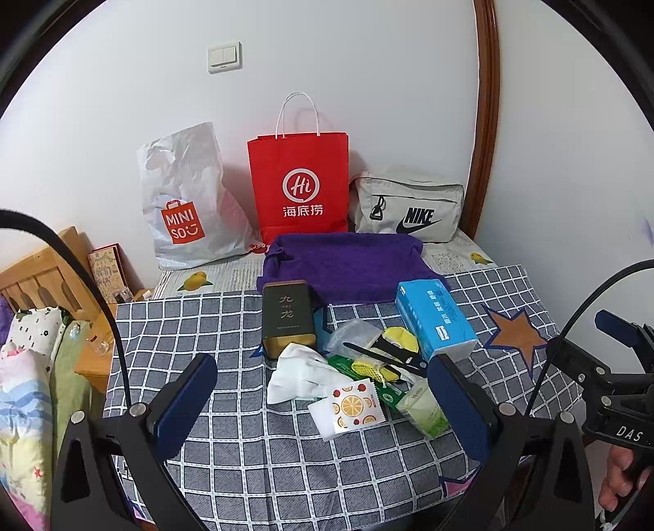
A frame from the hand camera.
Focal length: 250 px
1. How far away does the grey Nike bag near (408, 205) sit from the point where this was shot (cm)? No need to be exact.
The grey Nike bag near (408, 205) sits about 60 centimetres away.
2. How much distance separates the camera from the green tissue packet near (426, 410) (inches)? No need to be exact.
About 10 inches from the camera.
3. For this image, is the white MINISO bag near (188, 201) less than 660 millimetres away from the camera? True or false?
true
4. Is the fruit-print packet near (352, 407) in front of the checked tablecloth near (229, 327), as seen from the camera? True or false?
true
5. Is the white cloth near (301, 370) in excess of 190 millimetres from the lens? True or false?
true
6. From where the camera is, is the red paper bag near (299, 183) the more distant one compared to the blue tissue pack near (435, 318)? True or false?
true
